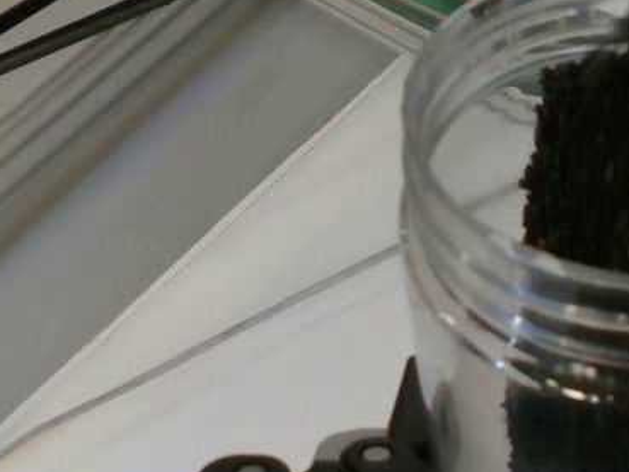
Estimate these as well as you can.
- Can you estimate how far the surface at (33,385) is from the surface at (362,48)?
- approx. 17.6 inches
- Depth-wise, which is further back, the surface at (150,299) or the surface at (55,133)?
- the surface at (55,133)
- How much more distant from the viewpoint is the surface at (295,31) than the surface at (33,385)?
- approx. 6.9 inches
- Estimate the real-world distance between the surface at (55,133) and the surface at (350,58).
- approx. 13.3 inches
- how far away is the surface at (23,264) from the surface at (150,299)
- approx. 7.7 inches
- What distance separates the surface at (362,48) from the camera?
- approx. 40.8 inches
